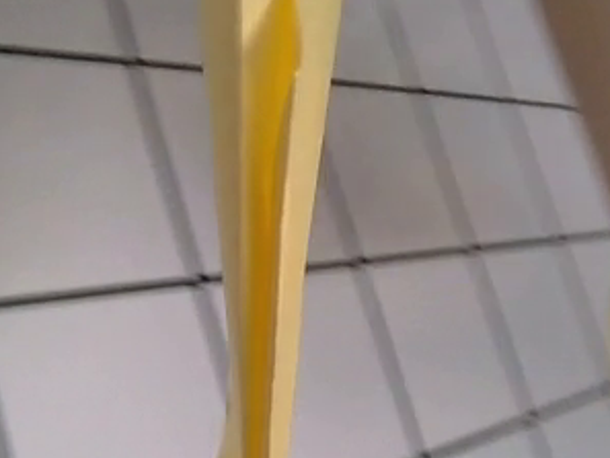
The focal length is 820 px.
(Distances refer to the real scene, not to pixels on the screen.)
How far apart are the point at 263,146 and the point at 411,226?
365 mm

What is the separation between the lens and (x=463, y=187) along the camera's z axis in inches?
19.49

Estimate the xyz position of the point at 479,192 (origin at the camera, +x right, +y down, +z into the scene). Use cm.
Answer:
(10.4, -2.1, 50.7)

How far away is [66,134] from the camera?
316 mm

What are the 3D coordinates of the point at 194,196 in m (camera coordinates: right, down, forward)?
(-0.048, -0.014, 0.349)

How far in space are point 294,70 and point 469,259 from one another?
394 mm

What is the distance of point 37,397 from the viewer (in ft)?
0.867

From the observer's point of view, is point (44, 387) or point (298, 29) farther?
point (44, 387)

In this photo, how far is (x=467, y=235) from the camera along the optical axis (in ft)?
1.573

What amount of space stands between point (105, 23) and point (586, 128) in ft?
1.535

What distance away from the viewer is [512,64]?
1.964ft

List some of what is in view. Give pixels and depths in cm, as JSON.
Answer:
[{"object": "folded layers", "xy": [270, 148], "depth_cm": 8.6}]

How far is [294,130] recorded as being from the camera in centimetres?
8.7

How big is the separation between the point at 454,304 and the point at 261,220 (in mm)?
373

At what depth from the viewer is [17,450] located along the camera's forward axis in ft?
0.828

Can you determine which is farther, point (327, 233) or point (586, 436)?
point (586, 436)

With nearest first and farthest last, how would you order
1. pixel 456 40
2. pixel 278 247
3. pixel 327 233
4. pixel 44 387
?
pixel 278 247 < pixel 44 387 < pixel 327 233 < pixel 456 40

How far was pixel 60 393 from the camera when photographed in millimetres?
271
